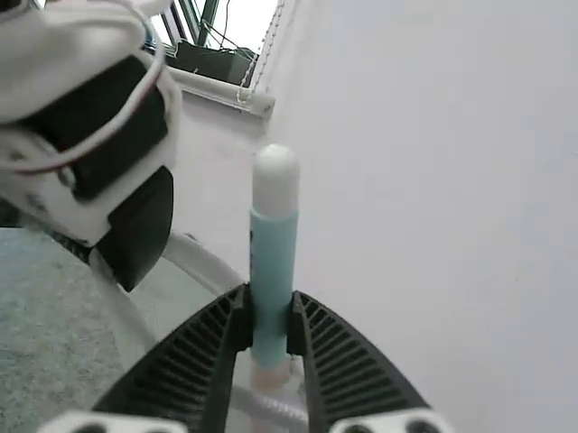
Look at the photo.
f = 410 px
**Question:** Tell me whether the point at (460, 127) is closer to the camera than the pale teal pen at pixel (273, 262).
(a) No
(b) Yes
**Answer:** a

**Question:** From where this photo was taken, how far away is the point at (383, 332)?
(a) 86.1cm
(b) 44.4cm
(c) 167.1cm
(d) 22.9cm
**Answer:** b

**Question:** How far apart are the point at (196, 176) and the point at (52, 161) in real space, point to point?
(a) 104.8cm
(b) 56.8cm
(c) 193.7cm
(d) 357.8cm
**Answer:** b

